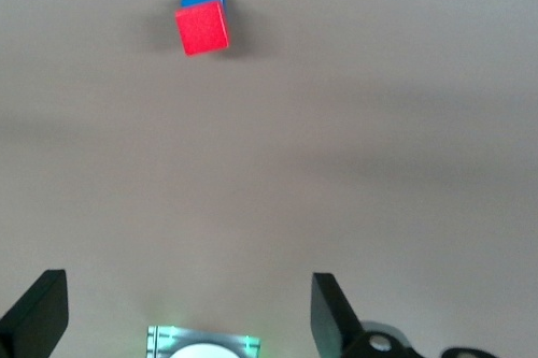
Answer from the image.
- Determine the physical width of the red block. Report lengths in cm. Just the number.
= 5.1
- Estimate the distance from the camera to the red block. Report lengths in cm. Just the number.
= 44.2
